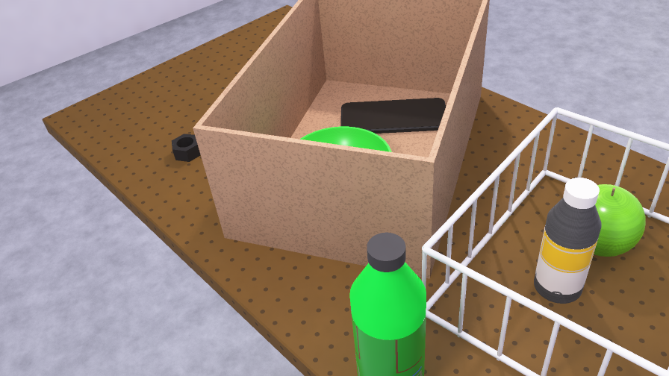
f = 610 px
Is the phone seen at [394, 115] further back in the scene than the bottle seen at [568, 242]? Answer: yes
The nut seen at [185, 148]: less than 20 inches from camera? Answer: no
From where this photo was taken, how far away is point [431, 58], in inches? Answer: As far as I can tell, point [431, 58] is 36.7 inches from the camera.
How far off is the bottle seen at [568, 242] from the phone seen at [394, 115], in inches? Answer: The bottle seen at [568, 242] lies at a distance from the phone seen at [394, 115] of about 15.2 inches.
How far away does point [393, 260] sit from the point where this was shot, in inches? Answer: As far as I can tell, point [393, 260] is 18.2 inches from the camera.
